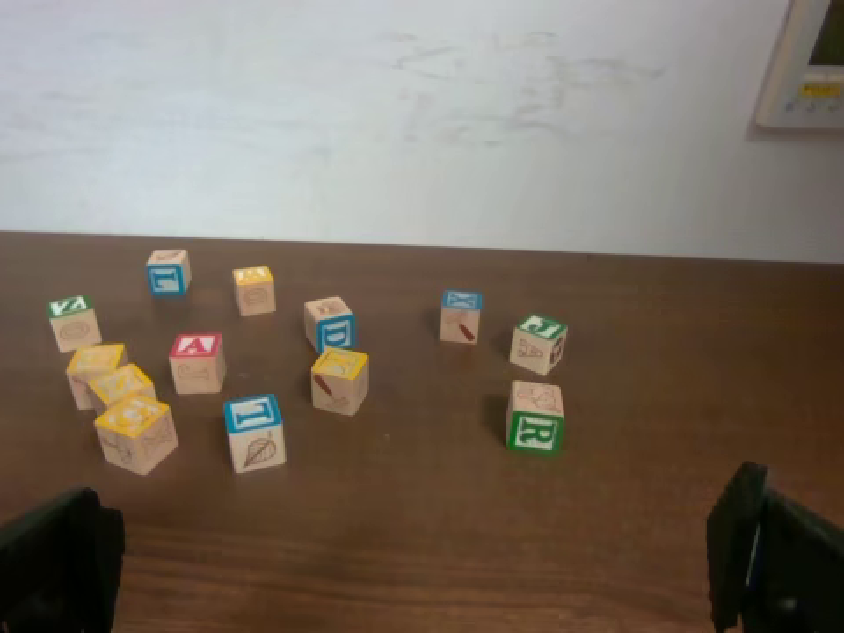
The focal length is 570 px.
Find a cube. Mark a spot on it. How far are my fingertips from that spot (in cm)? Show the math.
Where the fingertips would meet: pixel (384, 524), depth ≈ 9.5 cm
Cube: pixel (255, 433), depth ≈ 32.1 cm
Forward = object depth − fingertip depth = 32.1 − 9.5 = 22.6 cm
Right of the fingertips ≈ -7.3 cm
Down from the fingertips ≈ 3.2 cm
Straight-line distance = √(forward² + right² + down²) = √(22.6² + (-7.3)² + 3.2²) = 24.0 cm
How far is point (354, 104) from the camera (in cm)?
55.3
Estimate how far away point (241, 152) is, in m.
0.58
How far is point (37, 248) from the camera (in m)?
0.60
